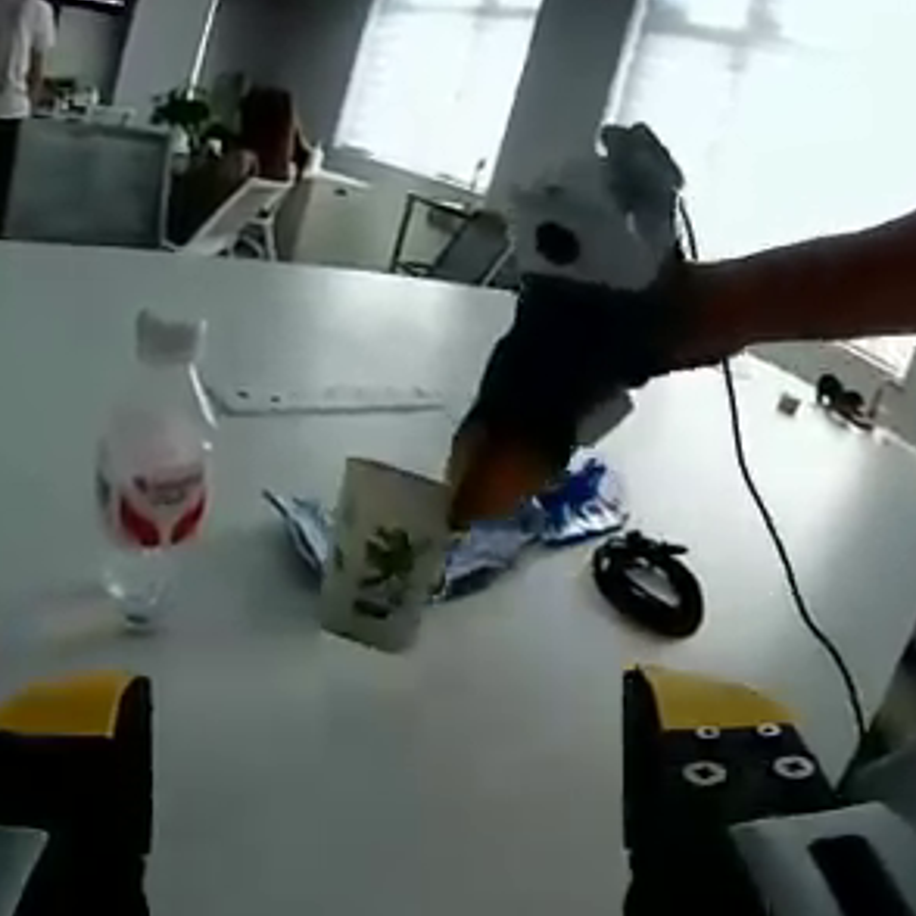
What's the minimum gripper opening that fits around the paper cup?
A: 3 centimeters
B: 5 centimeters

B

Estimate how far from the lens the paper cup is.
A: 30 centimeters
B: 14 centimeters
C: 62 centimeters
D: 7 centimeters

A

